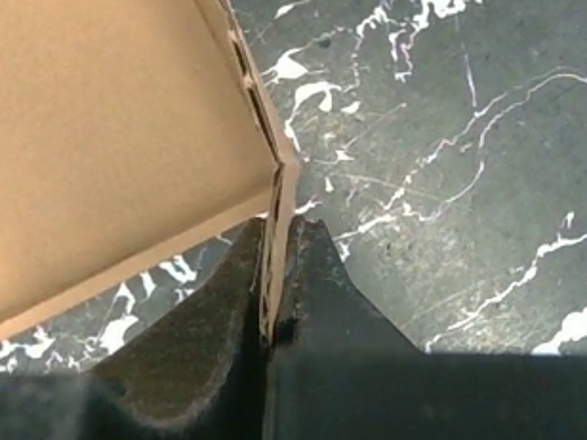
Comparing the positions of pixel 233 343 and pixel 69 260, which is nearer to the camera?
pixel 233 343

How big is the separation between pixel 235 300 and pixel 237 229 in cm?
16.9

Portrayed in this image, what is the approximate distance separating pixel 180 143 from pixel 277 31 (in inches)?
1.94

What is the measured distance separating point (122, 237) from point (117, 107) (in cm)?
4.2

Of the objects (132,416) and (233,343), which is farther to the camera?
(233,343)

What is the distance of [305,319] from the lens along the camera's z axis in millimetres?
94

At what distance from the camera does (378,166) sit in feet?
0.895

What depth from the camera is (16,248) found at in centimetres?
26.9

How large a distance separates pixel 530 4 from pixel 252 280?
0.654 feet

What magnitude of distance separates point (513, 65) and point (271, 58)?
8.1 cm

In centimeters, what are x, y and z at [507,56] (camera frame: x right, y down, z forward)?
(7.2, -5.5, 27.1)

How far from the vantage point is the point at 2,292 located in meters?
0.270

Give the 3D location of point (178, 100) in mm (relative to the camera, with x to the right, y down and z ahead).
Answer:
(-37, -39, 266)

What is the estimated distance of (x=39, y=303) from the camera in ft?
0.854

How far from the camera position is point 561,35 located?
0.271m

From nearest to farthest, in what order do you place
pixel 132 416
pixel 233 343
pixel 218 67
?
pixel 132 416, pixel 233 343, pixel 218 67

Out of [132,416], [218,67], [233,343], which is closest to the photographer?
[132,416]

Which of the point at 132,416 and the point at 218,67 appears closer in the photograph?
the point at 132,416

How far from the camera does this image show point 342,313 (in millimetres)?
97

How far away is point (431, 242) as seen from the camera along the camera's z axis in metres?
0.274

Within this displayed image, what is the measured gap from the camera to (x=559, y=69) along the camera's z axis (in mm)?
271

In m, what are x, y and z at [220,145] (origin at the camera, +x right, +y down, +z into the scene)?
(-0.023, -0.024, 0.267)

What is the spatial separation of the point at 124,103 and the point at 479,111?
116mm
